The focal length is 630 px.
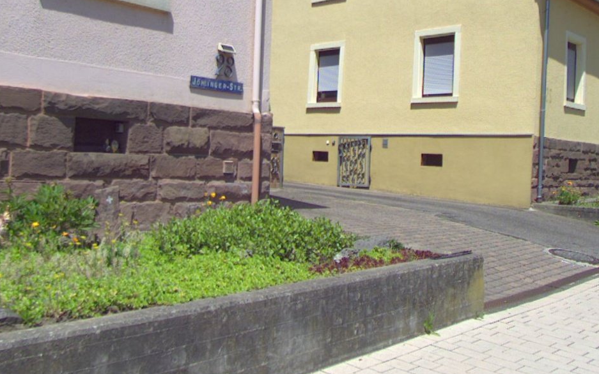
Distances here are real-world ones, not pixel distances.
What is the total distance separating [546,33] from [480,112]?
2.07 m

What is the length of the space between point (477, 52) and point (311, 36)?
506cm

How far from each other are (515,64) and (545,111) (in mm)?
1168

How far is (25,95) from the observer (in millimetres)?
5400

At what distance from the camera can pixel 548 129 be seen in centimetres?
1412

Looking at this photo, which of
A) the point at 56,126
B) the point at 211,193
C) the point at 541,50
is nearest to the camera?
the point at 56,126

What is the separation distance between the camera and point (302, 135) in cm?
1794

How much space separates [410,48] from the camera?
15706mm

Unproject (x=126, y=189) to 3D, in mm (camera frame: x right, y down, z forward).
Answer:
(-1732, 29, 6228)

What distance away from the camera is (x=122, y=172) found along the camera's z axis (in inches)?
244

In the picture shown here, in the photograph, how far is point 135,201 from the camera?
20.8 feet

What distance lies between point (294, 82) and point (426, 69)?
4189mm

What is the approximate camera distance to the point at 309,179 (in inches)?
701

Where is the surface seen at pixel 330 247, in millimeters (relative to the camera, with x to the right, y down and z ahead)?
(247, 471, 5213)

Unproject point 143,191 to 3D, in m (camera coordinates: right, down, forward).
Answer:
(-1.60, 0.05, 6.39)

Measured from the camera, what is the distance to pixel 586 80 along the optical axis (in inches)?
620

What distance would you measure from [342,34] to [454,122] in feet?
13.5

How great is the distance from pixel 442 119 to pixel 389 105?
1505mm

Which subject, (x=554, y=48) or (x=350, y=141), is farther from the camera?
(x=350, y=141)

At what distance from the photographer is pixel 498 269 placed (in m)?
7.67

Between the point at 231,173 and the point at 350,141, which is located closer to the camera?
the point at 231,173

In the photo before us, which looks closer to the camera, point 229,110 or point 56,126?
point 56,126

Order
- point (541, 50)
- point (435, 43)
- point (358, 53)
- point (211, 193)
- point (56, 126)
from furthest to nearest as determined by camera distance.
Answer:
point (358, 53), point (435, 43), point (541, 50), point (211, 193), point (56, 126)
